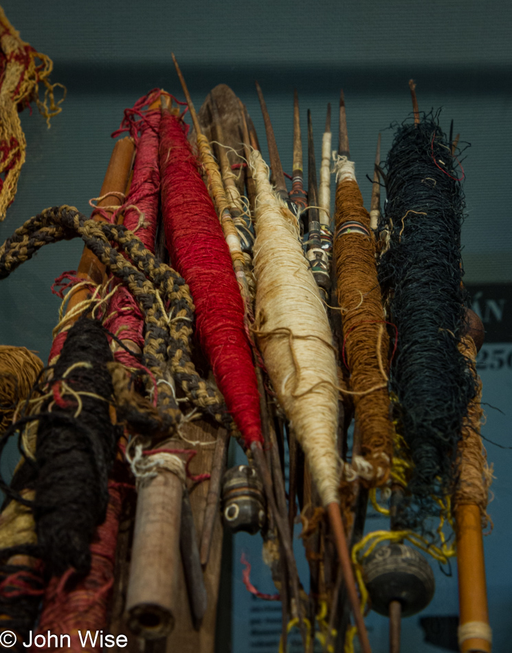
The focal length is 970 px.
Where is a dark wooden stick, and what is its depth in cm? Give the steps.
Pixel: (280, 526)
Opposite edges: (257, 442), (304, 642)
Apparent size = sqrt((304 - 257)**2 + (642 - 442)**2) = 205 px
True size ~ 7.2 cm
Distance from the camera = focal length * true size / apparent size = 970 * 7.2 / 205 = 34.1 cm
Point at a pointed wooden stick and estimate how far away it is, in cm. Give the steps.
Pixel: (312, 178)
Opposite edges: (308, 109), (315, 245)
Apparent size = sqrt((315 - 308)**2 + (245 - 109)**2) = 136 px
True size ~ 6.7 cm
Distance from the camera = focal length * true size / apparent size = 970 * 6.7 / 136 = 47.8 cm
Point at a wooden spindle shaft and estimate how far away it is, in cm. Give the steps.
Pixel: (154, 557)
Opposite edges: (148, 638), (163, 469)
Apparent size = sqrt((163 - 148)**2 + (638 - 469)**2) = 170 px
True size ~ 5.6 cm
Distance from the camera = focal length * true size / apparent size = 970 * 5.6 / 170 = 32.0 cm
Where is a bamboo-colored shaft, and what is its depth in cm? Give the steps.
Pixel: (218, 196)
Opposite edges: (173, 54), (249, 308)
Apparent size = sqrt((249 - 173)**2 + (308 - 54)**2) = 265 px
True size ~ 12.4 cm
Distance from the camera = focal length * true size / apparent size = 970 * 12.4 / 265 = 45.4 cm
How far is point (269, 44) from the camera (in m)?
0.620
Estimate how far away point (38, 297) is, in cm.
47.7
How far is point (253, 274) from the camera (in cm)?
42.6
